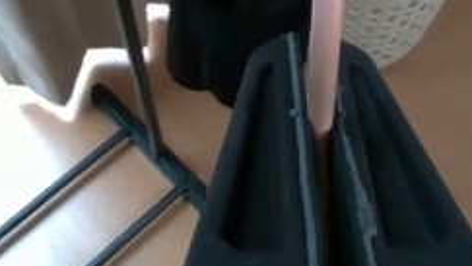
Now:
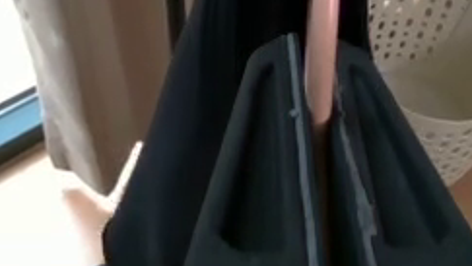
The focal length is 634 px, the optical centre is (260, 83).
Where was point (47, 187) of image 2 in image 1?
[4, 104]
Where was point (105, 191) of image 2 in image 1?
[62, 101]
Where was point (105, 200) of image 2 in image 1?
[64, 111]
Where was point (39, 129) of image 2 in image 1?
out of view
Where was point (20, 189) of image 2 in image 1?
out of view
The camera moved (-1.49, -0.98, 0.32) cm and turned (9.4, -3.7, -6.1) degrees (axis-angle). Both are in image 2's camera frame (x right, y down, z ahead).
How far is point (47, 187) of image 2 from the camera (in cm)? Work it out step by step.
In image 1: (4, 104)
Lens distortion: small
Corrected for the turn = (4, 104) rotated by (-9.4, 3.7, 6.1) degrees = (41, 182)
Parallax in x = 41 - 47 = -6 px, too small to triangulate
Depth by eye ≈ 124.9 cm
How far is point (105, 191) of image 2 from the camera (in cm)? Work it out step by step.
In image 1: (62, 101)
Lens distortion: small
Corrected for the turn = (62, 101) rotated by (-9.4, 3.7, 6.1) degrees = (97, 186)
Parallax in x = 97 - 105 = -8 px, too small to triangulate
Depth by eye ≈ 121.6 cm
